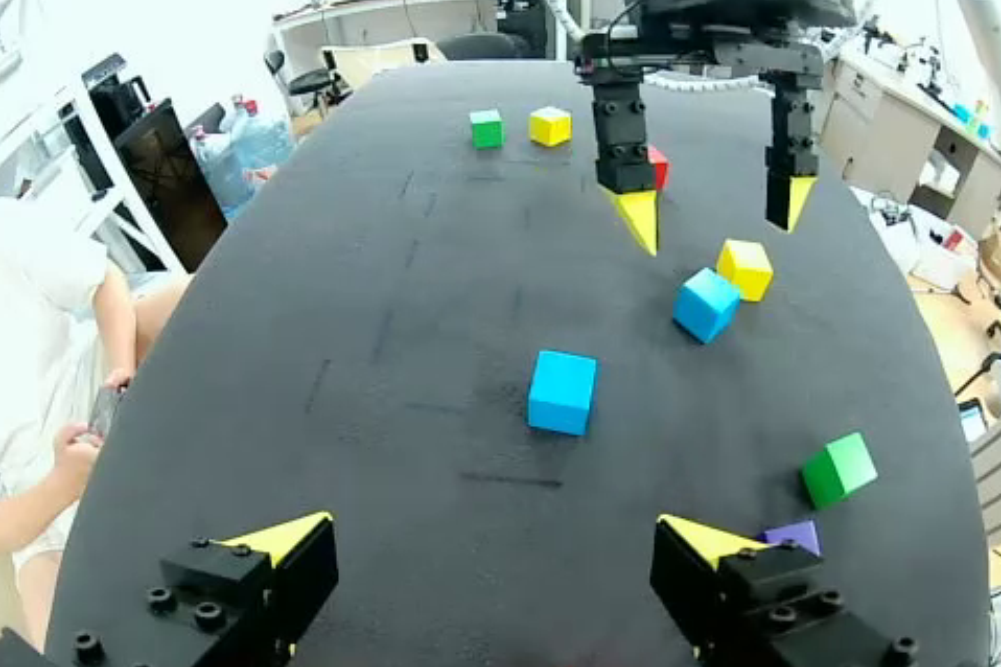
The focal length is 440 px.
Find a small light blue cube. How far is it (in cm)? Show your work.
Location: (563, 377)
Edge pixels: (554, 429), (569, 353)
Size in the image = √((569 − 554)² + (429 − 353)²) = 77 px
True size ≈ 4.0 cm
Depth = focal length × true size / size in the image = 440 × 4.0 / 77 = 22.9 cm
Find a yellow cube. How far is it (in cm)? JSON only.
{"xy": [745, 262], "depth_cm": 25.7}
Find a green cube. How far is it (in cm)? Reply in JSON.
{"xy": [841, 467], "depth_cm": 17.2}
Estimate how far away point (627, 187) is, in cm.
17.9
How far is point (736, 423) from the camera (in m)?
0.226
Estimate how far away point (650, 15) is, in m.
0.138
